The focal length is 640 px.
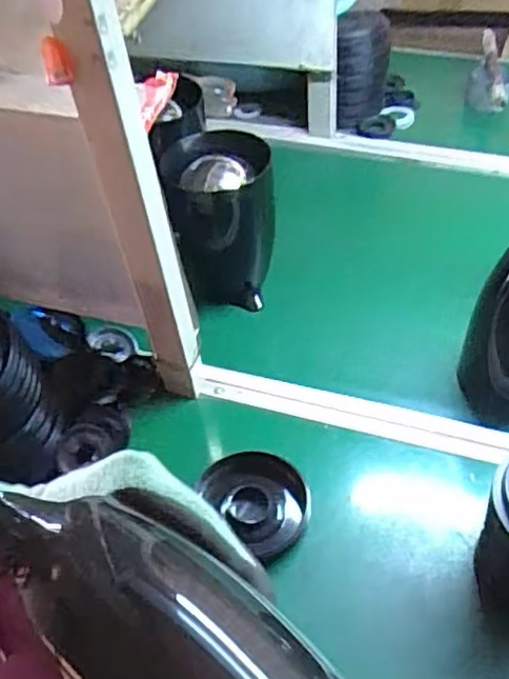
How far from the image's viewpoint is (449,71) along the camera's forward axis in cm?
115.2

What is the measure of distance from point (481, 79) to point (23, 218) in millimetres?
786

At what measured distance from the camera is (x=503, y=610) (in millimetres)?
559

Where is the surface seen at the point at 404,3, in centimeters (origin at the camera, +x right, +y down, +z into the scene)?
(33.9, -74.4, 153.3)

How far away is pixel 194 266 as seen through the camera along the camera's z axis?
877mm

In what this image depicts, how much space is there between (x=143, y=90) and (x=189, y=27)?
1.716ft

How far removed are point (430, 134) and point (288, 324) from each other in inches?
20.23

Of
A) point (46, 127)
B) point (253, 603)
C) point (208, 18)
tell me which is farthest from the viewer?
point (208, 18)

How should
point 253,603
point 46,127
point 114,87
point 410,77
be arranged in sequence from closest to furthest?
point 253,603, point 114,87, point 46,127, point 410,77

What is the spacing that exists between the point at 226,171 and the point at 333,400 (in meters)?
0.29

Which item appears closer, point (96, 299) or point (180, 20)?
point (96, 299)

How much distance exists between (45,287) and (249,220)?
257 millimetres

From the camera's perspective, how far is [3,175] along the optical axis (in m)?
0.66

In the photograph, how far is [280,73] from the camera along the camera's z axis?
1058 mm

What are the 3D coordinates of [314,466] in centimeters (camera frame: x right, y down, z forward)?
(6.7, 14.3, 70.4)

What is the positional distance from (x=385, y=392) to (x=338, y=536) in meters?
0.19

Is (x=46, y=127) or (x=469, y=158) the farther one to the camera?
(x=469, y=158)

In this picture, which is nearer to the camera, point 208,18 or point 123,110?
point 123,110

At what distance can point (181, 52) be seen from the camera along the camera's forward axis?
108.6 centimetres

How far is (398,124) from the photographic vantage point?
3.688 feet

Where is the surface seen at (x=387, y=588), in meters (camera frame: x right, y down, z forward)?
(0.130, 0.244, 0.601)

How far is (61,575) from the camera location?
24.3 centimetres

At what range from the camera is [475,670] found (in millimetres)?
539
